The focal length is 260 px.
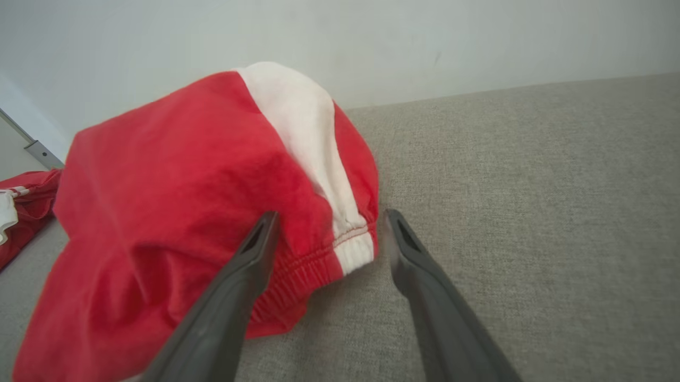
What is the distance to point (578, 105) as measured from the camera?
7.59 inches

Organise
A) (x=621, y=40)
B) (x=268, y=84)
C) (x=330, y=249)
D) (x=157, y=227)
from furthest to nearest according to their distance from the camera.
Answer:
(x=621, y=40) > (x=268, y=84) > (x=330, y=249) > (x=157, y=227)

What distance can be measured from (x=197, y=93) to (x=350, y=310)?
0.121 metres

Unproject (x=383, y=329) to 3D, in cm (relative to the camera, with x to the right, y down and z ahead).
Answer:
(1.9, 5.9, 11.0)

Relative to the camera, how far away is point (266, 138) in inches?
4.21

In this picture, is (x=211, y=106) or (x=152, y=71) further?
(x=152, y=71)

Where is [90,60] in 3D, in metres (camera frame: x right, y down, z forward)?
(-0.525, -0.273, 0.529)

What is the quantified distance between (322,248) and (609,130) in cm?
20.0

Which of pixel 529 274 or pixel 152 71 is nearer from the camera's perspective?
pixel 529 274

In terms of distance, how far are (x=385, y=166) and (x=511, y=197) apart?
3.17 inches

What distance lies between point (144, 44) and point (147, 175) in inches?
21.47

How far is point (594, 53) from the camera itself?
31.2 centimetres

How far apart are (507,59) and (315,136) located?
0.363 metres

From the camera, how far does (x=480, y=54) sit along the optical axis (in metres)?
0.349

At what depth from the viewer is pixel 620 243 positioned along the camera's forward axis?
0.359ft

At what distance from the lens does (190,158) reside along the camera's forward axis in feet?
0.311

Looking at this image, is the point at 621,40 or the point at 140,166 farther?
the point at 621,40

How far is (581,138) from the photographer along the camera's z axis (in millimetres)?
163

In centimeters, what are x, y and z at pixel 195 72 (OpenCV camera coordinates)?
(-26.7, -21.8, 48.3)

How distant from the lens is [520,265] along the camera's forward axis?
0.114m

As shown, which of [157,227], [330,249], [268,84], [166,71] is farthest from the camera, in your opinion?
[166,71]

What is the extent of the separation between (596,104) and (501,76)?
0.197m

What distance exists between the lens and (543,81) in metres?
0.348
